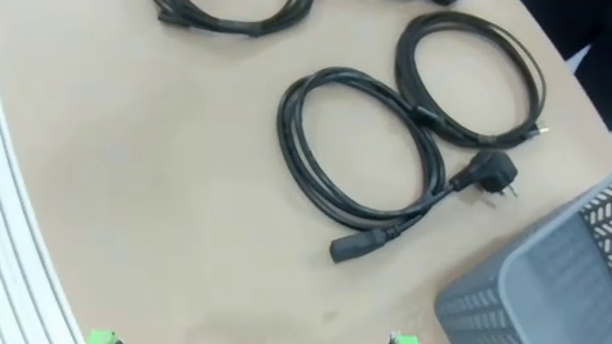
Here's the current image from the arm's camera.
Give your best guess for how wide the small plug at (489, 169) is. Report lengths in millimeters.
36 millimeters.
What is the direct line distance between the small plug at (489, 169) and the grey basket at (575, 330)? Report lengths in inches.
7.4 inches.
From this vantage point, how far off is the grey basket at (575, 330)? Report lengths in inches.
15.7 inches.
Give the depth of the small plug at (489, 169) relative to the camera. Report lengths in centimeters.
40.0 centimeters.
